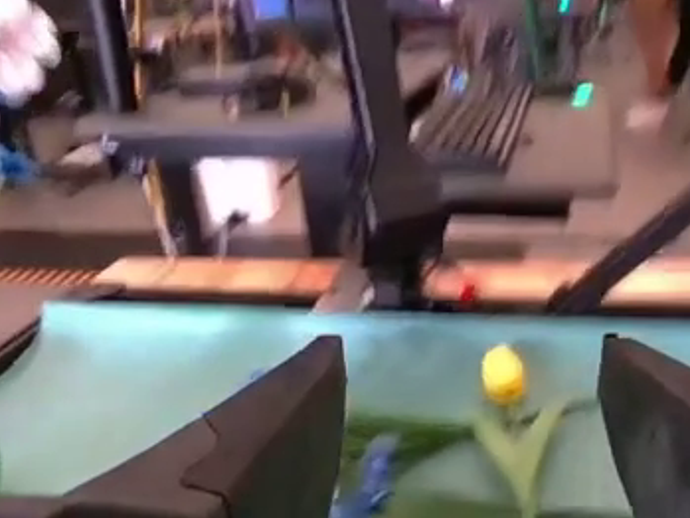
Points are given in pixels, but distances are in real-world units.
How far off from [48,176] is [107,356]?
12.485 ft

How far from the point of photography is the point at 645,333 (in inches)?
20.76

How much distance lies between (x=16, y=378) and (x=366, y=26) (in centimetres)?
45.4

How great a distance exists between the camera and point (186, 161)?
0.976 m

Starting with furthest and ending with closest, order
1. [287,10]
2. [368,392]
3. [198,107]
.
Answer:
1. [198,107]
2. [287,10]
3. [368,392]

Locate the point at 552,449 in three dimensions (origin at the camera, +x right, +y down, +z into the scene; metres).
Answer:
(0.148, 0.136, 0.444)

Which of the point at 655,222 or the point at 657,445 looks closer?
the point at 657,445

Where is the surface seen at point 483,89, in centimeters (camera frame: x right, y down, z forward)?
(26.1, -31.8, 117.9)

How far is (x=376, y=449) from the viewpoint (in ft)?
1.385

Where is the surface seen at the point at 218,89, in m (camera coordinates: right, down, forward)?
(-0.207, -0.281, 1.091)

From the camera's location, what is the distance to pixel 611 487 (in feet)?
1.325

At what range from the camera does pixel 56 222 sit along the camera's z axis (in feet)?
11.519

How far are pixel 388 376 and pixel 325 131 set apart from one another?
0.413 m

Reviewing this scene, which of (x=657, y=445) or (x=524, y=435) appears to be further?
(x=524, y=435)

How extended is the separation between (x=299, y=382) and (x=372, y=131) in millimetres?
460

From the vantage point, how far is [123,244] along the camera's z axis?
315.7 cm

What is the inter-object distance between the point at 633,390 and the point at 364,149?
0.459m

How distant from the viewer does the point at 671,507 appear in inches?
3.08

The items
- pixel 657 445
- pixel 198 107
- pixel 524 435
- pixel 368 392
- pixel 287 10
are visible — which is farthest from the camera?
pixel 198 107

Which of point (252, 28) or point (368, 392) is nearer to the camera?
point (368, 392)

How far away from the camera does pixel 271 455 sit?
0.070 metres

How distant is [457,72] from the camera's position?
48.79 inches

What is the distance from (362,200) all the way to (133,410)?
0.855 ft
